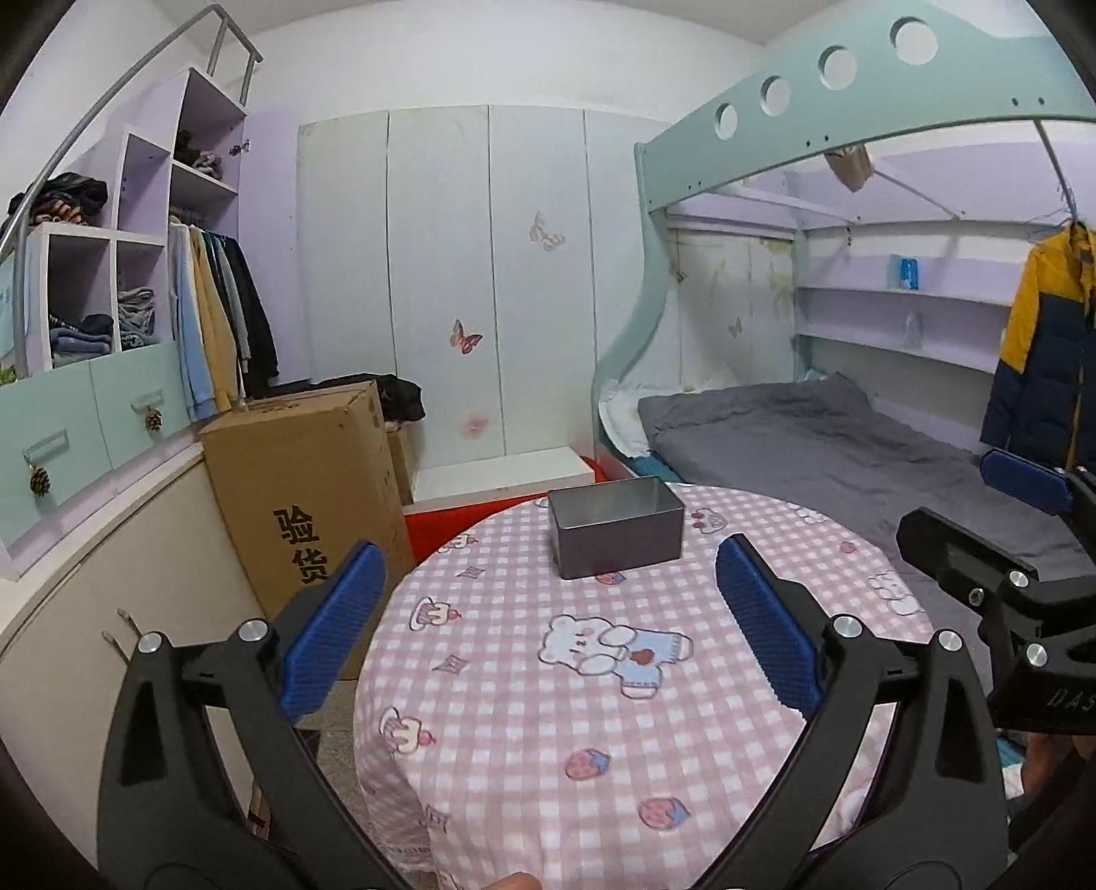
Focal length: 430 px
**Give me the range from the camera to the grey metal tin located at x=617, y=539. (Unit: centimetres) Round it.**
43 cm

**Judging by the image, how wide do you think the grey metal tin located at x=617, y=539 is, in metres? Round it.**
0.14 m

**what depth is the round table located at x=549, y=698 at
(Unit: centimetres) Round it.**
28 cm

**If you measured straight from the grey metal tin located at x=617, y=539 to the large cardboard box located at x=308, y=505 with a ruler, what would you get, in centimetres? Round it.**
78 cm

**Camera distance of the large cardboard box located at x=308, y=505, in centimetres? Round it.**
87 cm

